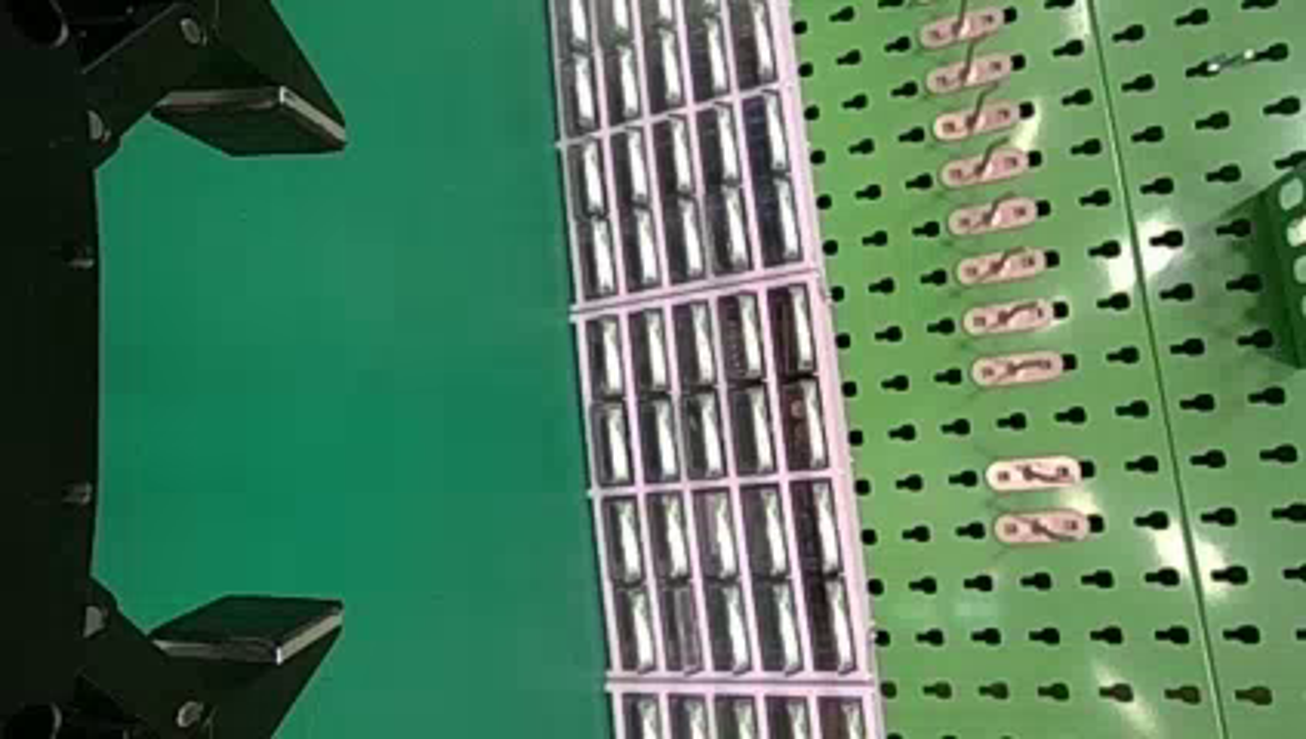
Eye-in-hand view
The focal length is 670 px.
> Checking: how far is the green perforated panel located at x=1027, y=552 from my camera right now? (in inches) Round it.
Approximately 24 inches
